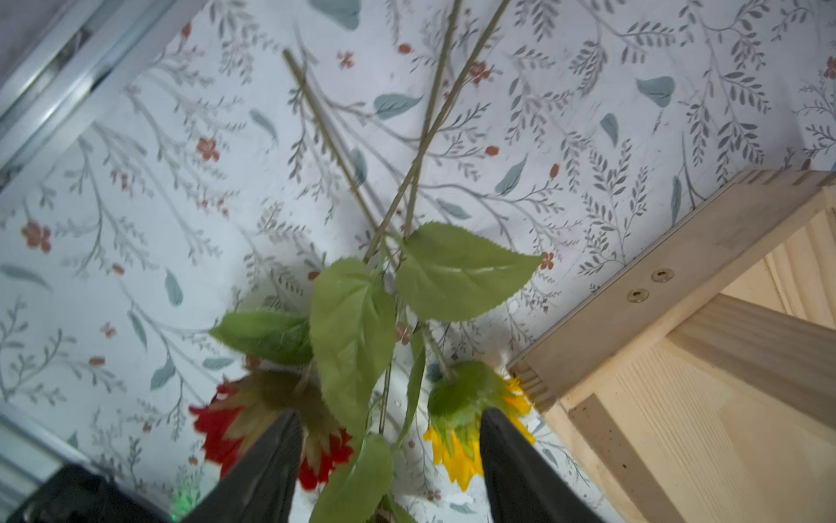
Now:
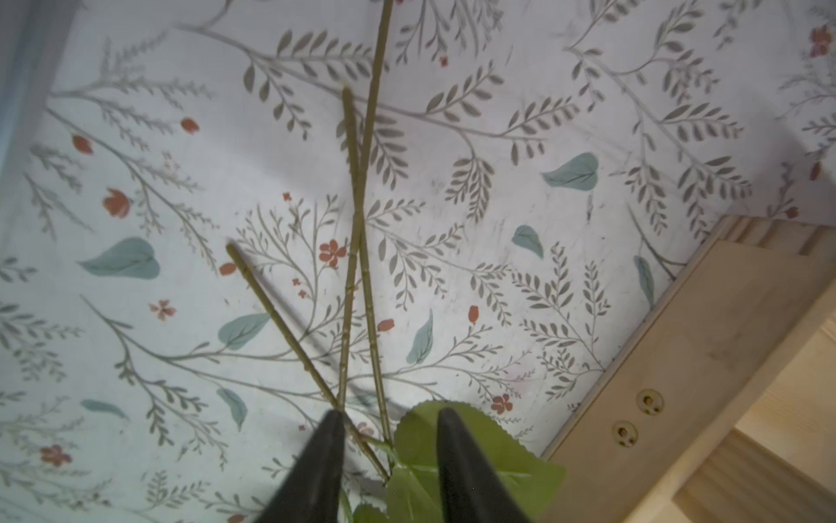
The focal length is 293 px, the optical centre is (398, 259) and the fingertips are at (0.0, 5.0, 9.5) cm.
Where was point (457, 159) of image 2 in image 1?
[587, 39]
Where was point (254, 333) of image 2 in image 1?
[400, 111]
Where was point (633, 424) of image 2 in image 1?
[645, 289]
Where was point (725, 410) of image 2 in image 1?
[721, 272]
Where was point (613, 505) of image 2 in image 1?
[617, 338]
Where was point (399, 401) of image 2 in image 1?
[475, 222]
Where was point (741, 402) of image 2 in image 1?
[734, 268]
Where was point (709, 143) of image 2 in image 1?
[747, 109]
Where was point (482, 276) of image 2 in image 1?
[571, 142]
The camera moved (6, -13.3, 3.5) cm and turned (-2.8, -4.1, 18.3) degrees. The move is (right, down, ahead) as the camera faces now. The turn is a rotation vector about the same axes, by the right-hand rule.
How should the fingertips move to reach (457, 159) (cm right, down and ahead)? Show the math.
Match in image 1: (587, 39)
Lens distortion: small
Corrected for the turn = (587, 39) rotated by (2.8, 4.1, -18.3) degrees = (537, -51)
Shift in y = -51 - 159 = -210 px
Pixels from centre = -51 - 259 = -310 px
Depth = (focal length × move down - pixels from centre × move ahead) / shift = (293 × (-13.3) - (-310) × 3.5) / (-210) = (-3896.9 - (-1085)) / (-210) = -2811.9 / (-210) = 13.4 cm
Right of the camera ≈ 2.7 cm
Down from the camera ≈ -4.3 cm
From the fingertips = (right, down, depth) - fingertips = (2.7, -4.3, 13.4) - (0.0, 5.0, 9.5) = (2.7, -9.3, 3.9) cm
Would the fingertips close on that exact spot? no
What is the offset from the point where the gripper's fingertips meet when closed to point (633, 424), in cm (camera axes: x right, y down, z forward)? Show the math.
Match in image 1: (645, 289)
Lens distortion: small
Corrected for the turn = (645, 289) rotated by (2.8, 4.1, -18.3) degrees = (678, 188)
Shift in y = 188 - 424 = -236 px
Pixels from centre = 188 - 259 = -71 px
Depth = (focal length × move down - pixels from centre × move ahead) / shift = (293 × (-13.3) - (-71) × 3.5) / (-236) = (-3896.9 - (-248.5)) / (-236) = -3648.4 / (-236) = 15.5 cm
Right of the camera ≈ 12.6 cm
Down from the camera ≈ 8.2 cm
From the fingertips = (right, down, depth) - fingertips = (12.6, 8.2, 15.5) - (0.0, 5.0, 9.5) = (12.6, 3.2, 6.0) cm
Would the fingertips close on that exact spot? no
